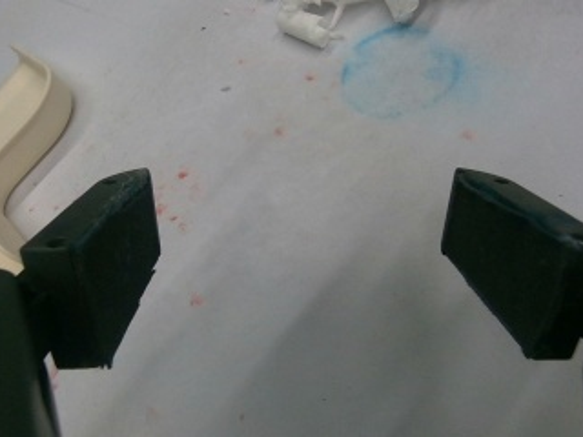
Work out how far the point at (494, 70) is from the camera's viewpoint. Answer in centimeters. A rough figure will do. roughly 14 cm
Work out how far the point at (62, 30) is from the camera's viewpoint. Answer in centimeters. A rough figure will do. roughly 28 cm
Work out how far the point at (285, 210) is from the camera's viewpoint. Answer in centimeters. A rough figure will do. roughly 15 cm
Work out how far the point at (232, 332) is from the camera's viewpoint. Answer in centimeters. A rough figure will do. roughly 13 cm
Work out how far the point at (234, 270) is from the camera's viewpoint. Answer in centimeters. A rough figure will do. roughly 14 cm
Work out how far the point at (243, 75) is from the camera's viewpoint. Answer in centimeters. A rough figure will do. roughly 19 cm
